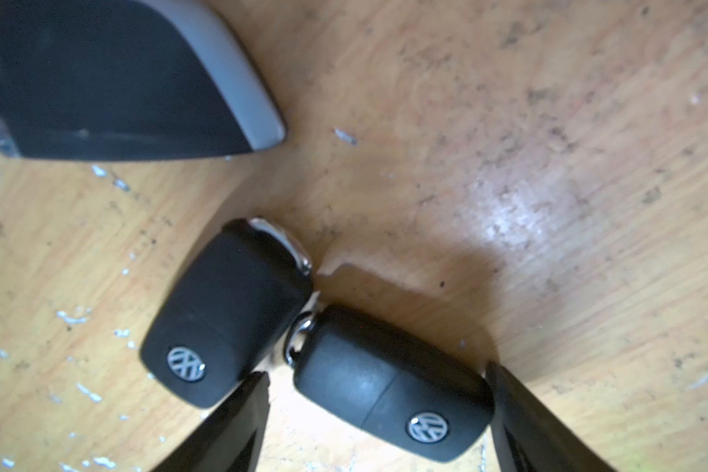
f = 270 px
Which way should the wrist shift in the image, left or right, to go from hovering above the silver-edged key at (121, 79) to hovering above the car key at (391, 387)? right
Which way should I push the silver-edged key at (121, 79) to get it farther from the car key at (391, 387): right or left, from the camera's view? left
